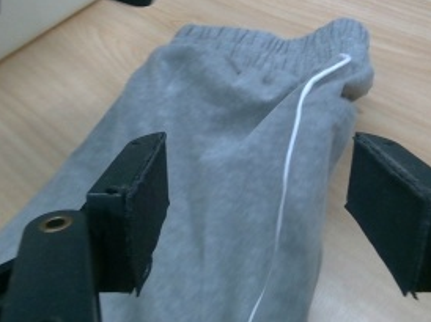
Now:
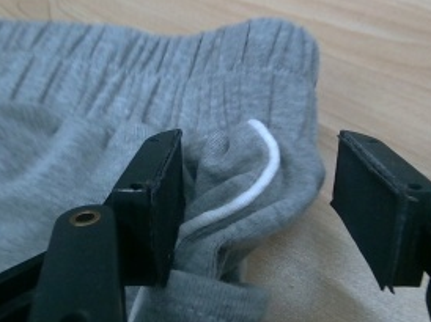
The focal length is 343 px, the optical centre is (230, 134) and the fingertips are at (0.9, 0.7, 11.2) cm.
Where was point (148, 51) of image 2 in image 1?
[282, 43]
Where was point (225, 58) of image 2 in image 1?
[321, 40]
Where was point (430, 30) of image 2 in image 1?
out of view
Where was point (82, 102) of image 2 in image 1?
[250, 63]
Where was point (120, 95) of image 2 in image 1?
[267, 62]
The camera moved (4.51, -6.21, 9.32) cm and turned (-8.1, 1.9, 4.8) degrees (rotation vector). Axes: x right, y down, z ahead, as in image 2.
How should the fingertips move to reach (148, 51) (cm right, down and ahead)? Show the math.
Match in image 1: (282, 43)
Lens distortion: small
Without the rotation = (282, 43) rotated by (8.1, -1.9, -4.8) degrees = (263, -15)
Parallax in x = 263 - 148 = 115 px
Pixels from centre = 263 - 230 = 33 px
Depth = (focal length · move right - pixels from centre · move ahead) / parallax = (343 · 4.51 - 33 · 9.32) / 115 = (1546.93 - 307.56) / 115 = 1239.37 / 115 = 10.8 cm
Right of the camera = (x - centre x) · depth / focal length = (148 - 230) · 10.8 / 343 = -2.6 cm
Down from the camera = (y - centre y) · depth / focal length = (51 - 134) · 10.8 / 343 = -2.6 cm
From the fingertips = (right, down, depth) - fingertips = (-2.6, -2.6, 10.8) - (0.9, 0.7, 11.2) = (-3.5, -3.3, -0.4) cm
Between the fingers? no
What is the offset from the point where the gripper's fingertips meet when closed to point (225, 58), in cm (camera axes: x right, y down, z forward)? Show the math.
Match in image 1: (321, 40)
Lens distortion: small
Without the rotation = (321, 40) rotated by (8.1, -1.9, -4.8) degrees = (303, -21)
Parallax in y = -21 - 58 = -79 px
Pixels from centre = -21 - 134 = -155 px
Depth = (focal length · move down - pixels from centre · move ahead) / parallax = (343 · (-6.21) - (-155) · 9.32) / (-79) = (-2130.03 - (-1444.6)) / (-79) = -685.43 / (-79) = 8.7 cm
Right of the camera = (x - centre x) · depth / focal length = (225 - 230) · 8.7 / 343 = -0.1 cm
Down from the camera = (y - centre y) · depth / focal length = (58 - 134) · 8.7 / 343 = -1.9 cm
From the fingertips = (right, down, depth) - fingertips = (-0.1, -1.9, 8.7) - (0.9, 0.7, 11.2) = (-1.0, -2.6, -2.5) cm
Between the fingers? no
